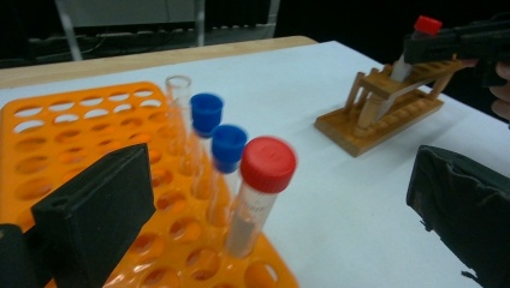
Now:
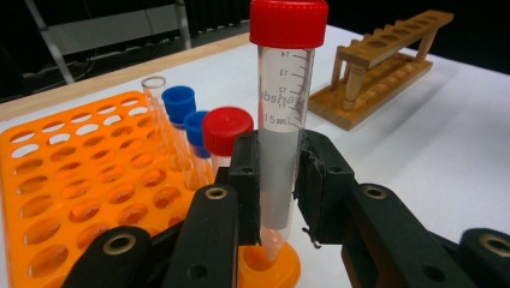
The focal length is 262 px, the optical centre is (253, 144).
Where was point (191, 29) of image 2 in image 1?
[207, 24]
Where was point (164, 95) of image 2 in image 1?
[192, 100]
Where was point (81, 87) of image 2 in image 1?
[91, 65]
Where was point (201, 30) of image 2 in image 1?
[216, 26]
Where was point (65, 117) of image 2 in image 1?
[76, 97]
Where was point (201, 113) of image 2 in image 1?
[229, 128]
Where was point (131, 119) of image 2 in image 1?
[143, 111]
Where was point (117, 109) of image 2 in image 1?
[129, 98]
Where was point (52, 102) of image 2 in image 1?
[60, 76]
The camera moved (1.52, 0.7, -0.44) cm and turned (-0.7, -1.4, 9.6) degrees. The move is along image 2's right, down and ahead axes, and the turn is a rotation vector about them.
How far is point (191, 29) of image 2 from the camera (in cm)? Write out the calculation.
In image 1: (207, 24)
Lens distortion: small
With the camera's turn undone = (207, 24) rotated by (0.7, 1.4, -9.6) degrees = (194, 30)
Disparity in x = 194 - 191 = 3 px, too small to triangulate
Depth by eye ≈ 222.0 cm
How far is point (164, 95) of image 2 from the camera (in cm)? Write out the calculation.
In image 1: (192, 100)
Lens distortion: small
With the camera's turn undone = (192, 100) rotated by (0.7, 1.4, -9.6) degrees = (192, 107)
Disparity in x = 192 - 164 = 28 px
Pixels from centre = 192 - 253 = -61 px
Depth = (focal length * move right - pixels from centre * move ahead) / disparity = (262 * 1.52 - (-61) * (-0.44)) / 28 = (398.24 - 26.84) / 28 = 371.4 / 28 = 13.3 cm
